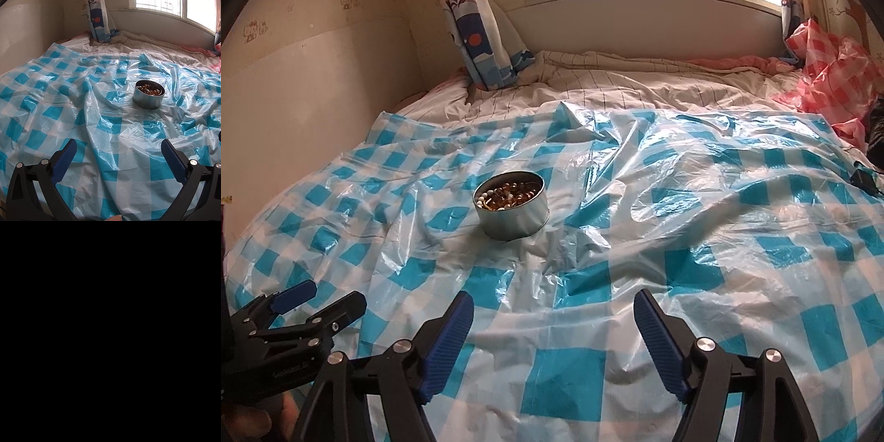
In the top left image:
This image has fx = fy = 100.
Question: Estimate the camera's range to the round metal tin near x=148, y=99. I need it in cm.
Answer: Its depth is about 27.7 cm.

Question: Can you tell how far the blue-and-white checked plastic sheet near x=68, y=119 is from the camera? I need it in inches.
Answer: That's 10.9 in.

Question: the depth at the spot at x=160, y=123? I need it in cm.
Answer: The depth is 25.3 cm.

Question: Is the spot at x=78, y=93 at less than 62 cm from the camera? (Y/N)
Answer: Y

